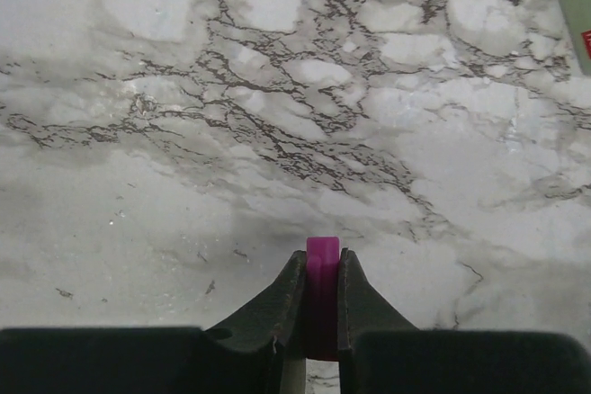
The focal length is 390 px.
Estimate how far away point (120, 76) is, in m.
0.142
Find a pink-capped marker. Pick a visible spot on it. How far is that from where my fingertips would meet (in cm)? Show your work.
Where the fingertips would meet: at (325, 259), depth: about 14.9 cm
Pink-capped marker: at (323, 246), depth: about 12.5 cm
Ahead = object depth - fingertip depth = 12.5 - 14.9 = -2.4 cm
Right of the fingertips: about 0.0 cm
Down from the fingertips: about -0.7 cm
Total distance = sqrt(ahead^2 + right^2 + down^2) = sqrt((-2.4)^2 + 0.0^2 + (-0.7)^2) = 2.5 cm
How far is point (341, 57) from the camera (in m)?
0.156
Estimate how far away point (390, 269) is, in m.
0.180
